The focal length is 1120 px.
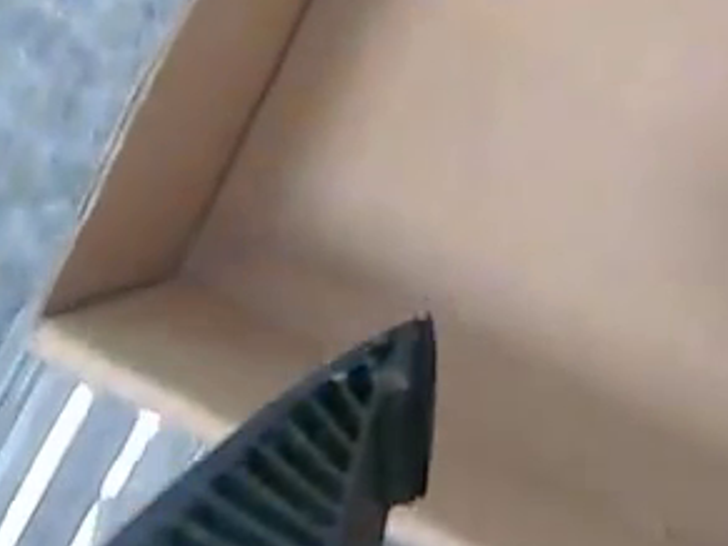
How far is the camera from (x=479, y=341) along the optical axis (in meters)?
0.218

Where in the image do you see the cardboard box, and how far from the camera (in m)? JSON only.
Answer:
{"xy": [268, 6], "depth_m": 0.214}

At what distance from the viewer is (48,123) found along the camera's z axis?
0.241 metres

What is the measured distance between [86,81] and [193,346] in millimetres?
70

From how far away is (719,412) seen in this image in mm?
207

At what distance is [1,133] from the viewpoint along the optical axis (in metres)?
0.243

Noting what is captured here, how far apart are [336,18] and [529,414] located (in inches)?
3.40

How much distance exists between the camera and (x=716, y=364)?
207 millimetres

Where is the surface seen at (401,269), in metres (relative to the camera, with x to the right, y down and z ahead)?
(0.007, -0.001, 0.222)

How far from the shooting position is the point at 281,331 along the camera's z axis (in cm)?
22.6

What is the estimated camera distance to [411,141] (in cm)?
22.0

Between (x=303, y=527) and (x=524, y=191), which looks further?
(x=524, y=191)

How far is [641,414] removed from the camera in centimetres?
21.1

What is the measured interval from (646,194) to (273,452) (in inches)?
4.63

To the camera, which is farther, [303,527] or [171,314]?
[171,314]

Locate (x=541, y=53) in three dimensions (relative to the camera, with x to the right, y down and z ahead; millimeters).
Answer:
(34, -43, 215)

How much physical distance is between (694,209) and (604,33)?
0.038 m
